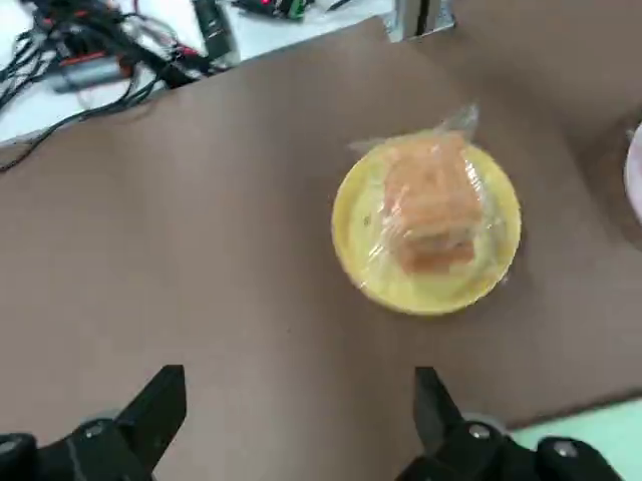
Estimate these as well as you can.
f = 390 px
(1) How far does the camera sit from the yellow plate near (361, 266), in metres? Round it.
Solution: 0.41
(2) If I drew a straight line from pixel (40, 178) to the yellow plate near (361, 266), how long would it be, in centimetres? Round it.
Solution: 41
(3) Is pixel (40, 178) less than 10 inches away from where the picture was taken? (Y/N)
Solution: N.
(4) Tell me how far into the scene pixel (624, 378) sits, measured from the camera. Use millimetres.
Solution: 369
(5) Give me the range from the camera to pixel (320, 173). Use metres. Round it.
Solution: 0.43
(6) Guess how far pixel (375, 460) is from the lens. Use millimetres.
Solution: 390
